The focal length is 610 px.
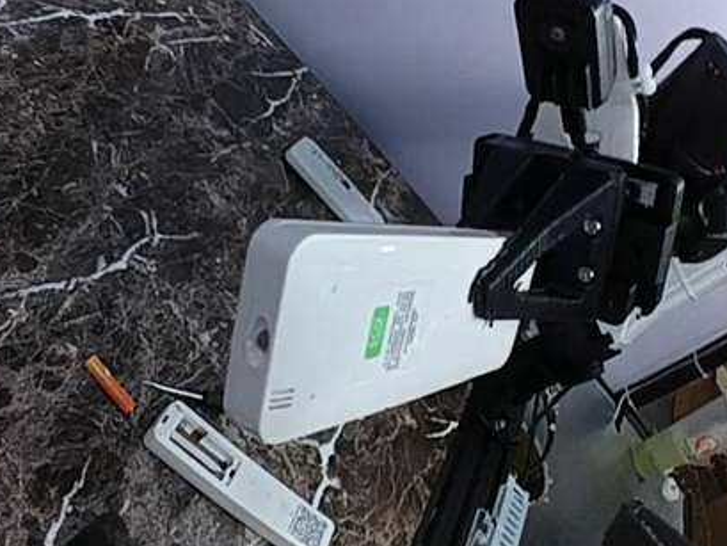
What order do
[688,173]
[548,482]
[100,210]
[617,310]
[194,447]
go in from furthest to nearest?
[548,482] → [100,210] → [194,447] → [688,173] → [617,310]

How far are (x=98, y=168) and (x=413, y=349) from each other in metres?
0.374

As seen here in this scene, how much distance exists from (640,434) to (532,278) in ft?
2.720

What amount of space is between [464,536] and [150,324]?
344mm

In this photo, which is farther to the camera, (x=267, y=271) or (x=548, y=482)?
(x=548, y=482)

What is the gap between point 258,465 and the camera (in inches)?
16.85

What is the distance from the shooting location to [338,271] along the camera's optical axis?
0.142m

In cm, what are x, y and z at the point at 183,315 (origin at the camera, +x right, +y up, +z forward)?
(-13.5, -3.3, 44.8)

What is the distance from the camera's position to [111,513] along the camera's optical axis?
1.092 ft

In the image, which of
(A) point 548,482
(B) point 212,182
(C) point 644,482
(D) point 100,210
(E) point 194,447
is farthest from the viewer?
(C) point 644,482

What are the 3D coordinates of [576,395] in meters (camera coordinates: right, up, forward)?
(0.306, -0.180, 0.833)

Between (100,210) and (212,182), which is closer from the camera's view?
(100,210)

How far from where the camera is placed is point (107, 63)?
51.6 centimetres

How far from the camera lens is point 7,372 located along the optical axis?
32.8 cm

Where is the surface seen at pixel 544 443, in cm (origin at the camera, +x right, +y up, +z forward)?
(21.8, -20.8, 69.8)

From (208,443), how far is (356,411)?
0.833ft

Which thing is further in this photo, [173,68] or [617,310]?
[173,68]

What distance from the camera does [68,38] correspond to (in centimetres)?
49.2

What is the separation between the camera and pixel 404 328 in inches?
6.71

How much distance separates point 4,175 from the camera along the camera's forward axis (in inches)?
15.21

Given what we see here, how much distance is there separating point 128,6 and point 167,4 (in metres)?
0.062

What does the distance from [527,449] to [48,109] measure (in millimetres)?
605

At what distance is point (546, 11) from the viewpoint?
21.0 cm
